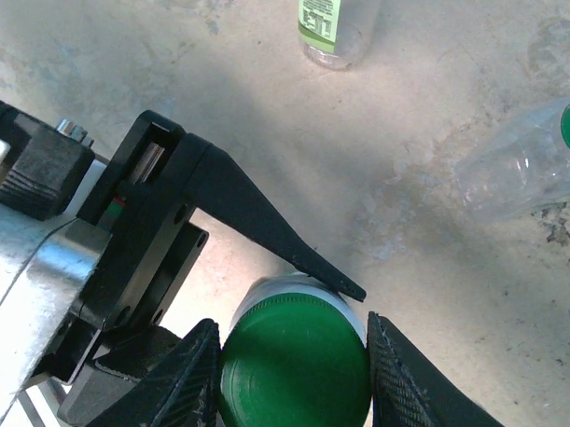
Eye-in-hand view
I'd like the distance from the camera to the point at (152, 186). Measure in inches. Roughly is fine. Estimated at 5in.
Where along the depth axis is the point at (198, 312), counting from the camera, in inches? Roughly is fine. It's roughly 12in from the lens.
What is the true 3D distance from the point at (198, 312) to the point at (554, 63), in inches? Roughly is fine. Approximately 15in.
Which object has the greater depth, the point at (239, 150) or the point at (204, 146)? I think the point at (239, 150).
How much distance separates the camera from the point at (173, 357), in inches? Roughly is fine. Its depth is about 3in.
Can you tell how far the point at (554, 63) is from the camera, in inches? Roughly is fine. 13in, roughly.
The point at (465, 82): more than 30in from the lens or not? no
